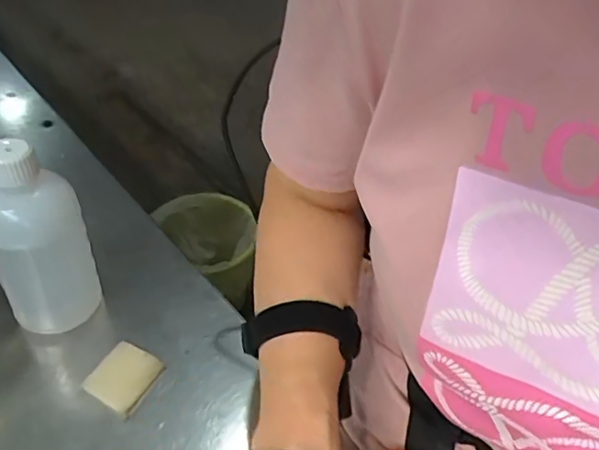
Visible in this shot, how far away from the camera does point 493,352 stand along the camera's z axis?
26.6 centimetres

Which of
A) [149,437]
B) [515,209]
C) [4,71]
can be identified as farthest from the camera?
[4,71]

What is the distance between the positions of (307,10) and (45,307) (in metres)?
0.350

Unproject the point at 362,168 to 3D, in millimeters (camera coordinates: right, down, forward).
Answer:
(32, -29, 284)

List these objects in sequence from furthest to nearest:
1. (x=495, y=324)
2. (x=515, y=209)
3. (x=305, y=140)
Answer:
(x=305, y=140), (x=495, y=324), (x=515, y=209)

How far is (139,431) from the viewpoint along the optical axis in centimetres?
44.3

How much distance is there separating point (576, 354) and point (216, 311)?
14.20 inches

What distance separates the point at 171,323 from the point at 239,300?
82.2 centimetres

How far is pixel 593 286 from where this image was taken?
9.24 inches

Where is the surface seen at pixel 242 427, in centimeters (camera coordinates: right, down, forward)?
(-4.5, 16.2, 44.8)

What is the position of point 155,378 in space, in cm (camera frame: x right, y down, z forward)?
(-12.2, 13.0, 47.4)

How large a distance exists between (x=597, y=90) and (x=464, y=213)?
7.2 centimetres

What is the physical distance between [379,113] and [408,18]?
0.046 meters

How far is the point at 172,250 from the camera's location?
24.43 inches

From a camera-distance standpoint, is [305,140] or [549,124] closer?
[549,124]

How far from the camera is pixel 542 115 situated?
8.26 inches

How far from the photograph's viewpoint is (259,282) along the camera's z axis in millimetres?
384

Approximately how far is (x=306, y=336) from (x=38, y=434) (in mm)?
256

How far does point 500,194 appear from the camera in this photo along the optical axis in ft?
0.762

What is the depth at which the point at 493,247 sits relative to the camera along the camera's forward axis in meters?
0.246

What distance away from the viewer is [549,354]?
0.253 m

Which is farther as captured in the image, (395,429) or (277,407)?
(395,429)

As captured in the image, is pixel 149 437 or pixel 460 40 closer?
pixel 460 40
